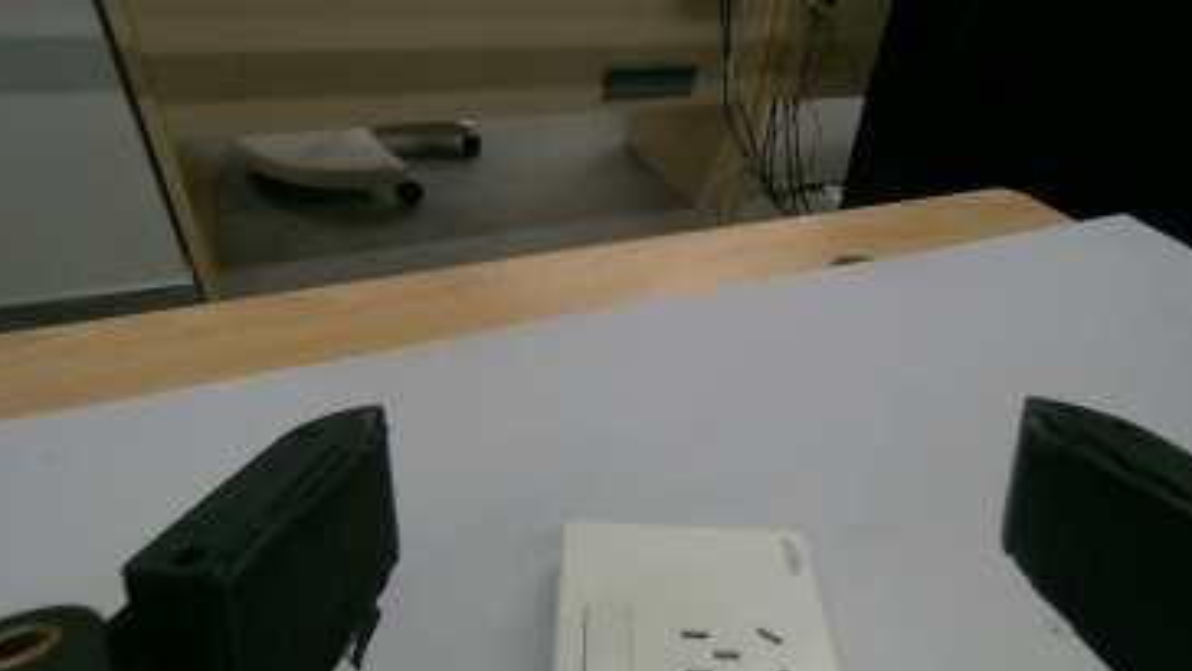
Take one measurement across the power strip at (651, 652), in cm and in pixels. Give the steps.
Real size ≈ 8.3 cm
Opposite edges: (555, 652), (830, 652)
Size in pixels = 830 - 555 = 275 px
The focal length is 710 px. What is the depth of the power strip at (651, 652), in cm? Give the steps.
Distance from the camera = focal length × real size / size in pixels = 710 × 8.3 / 275 = 21.4 cm
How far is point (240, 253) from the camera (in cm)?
152.1
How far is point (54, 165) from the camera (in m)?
1.101
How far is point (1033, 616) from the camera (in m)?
0.263
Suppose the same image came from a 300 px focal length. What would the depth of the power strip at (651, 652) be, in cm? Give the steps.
Distance from the camera = focal length × real size / size in pixels = 300 × 8.3 / 275 = 9.1 cm
